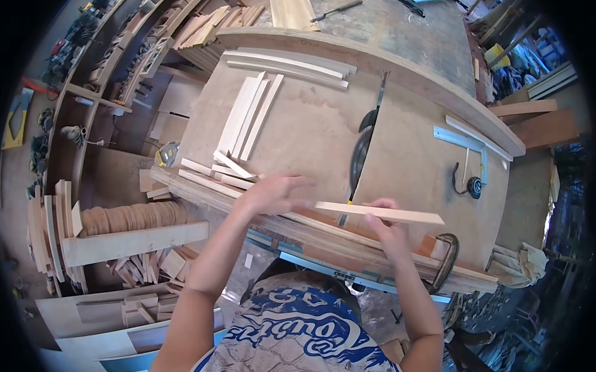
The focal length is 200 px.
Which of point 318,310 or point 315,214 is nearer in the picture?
point 318,310

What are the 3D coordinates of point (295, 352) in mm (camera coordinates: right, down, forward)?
(-4, 247, 214)

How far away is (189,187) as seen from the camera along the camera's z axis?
18.21 inches

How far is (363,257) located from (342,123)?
36.0cm

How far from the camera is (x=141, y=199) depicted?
1.30m

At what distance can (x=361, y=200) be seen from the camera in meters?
0.52

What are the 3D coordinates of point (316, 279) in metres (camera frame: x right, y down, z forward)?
(0.064, 0.318, 0.613)

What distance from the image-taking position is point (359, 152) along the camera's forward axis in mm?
524

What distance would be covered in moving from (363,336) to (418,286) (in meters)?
0.14

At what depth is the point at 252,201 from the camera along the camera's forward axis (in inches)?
13.49

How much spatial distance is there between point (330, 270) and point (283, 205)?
316mm

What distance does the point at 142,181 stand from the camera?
1.29 m

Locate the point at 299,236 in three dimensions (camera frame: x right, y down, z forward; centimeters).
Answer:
(0.4, 10.9, 42.1)

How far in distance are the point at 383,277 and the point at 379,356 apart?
0.33 meters

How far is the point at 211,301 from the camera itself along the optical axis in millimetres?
316

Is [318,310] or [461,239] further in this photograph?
[461,239]

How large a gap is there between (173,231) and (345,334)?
1274mm

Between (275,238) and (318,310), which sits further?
(275,238)

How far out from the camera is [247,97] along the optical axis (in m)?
0.55

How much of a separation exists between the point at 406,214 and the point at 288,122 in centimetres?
39.2

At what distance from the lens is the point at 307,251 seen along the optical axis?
45.4 centimetres
